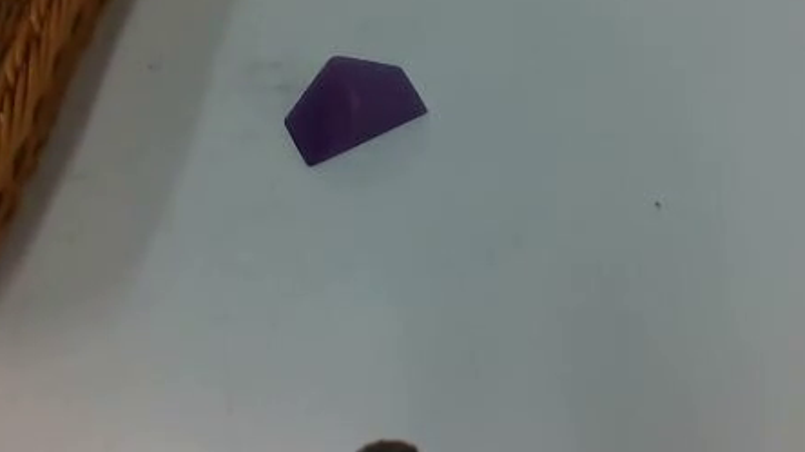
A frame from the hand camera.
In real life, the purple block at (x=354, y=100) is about 5.8 cm long.
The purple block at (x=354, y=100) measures 3.8 cm across.
